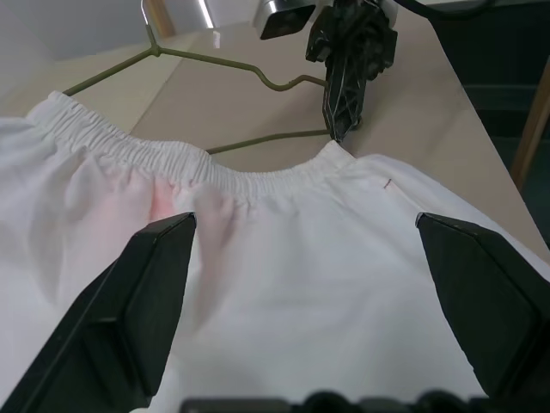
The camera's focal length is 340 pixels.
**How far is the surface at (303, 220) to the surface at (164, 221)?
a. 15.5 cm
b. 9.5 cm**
a

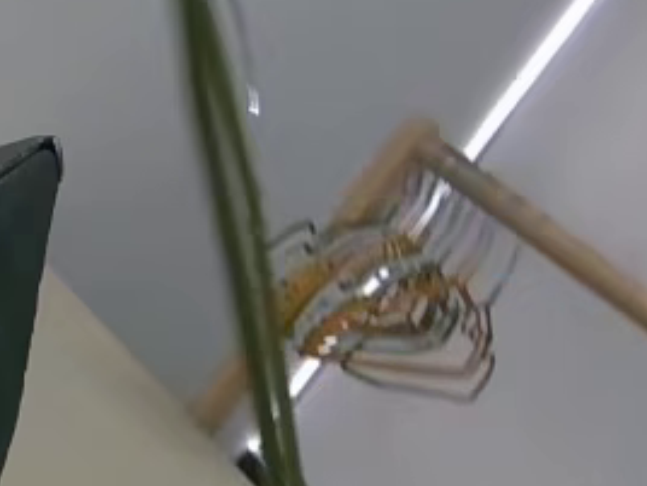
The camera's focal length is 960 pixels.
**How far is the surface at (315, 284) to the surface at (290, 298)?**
2.1 cm.

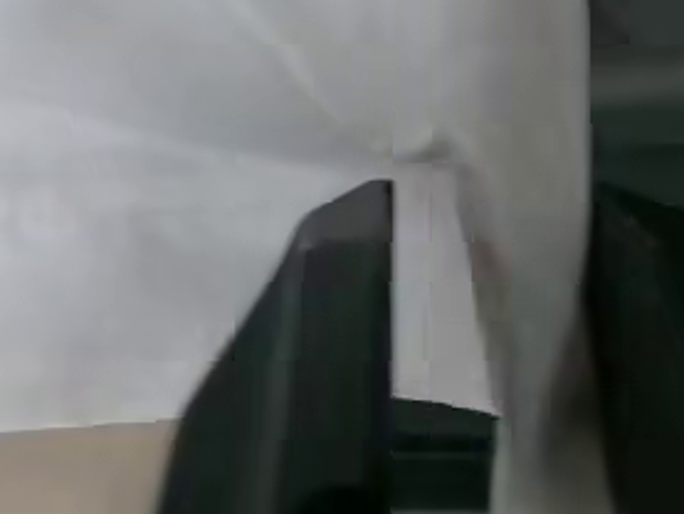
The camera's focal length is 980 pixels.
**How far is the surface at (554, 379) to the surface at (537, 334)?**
0.4 cm.

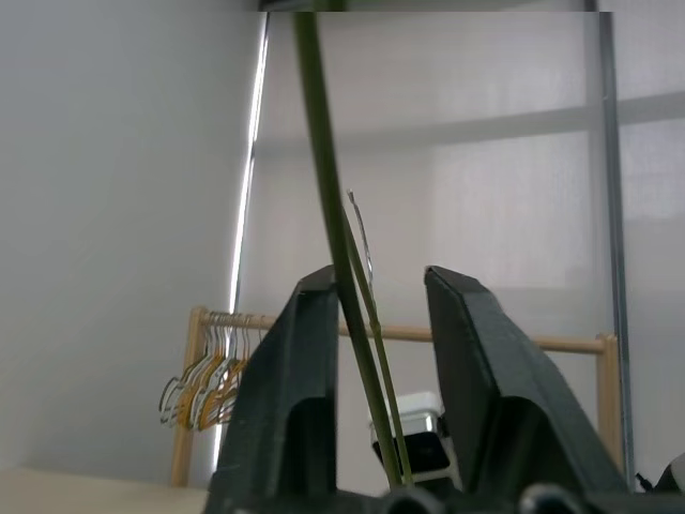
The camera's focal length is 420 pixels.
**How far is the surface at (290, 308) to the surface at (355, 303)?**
2.2 cm.

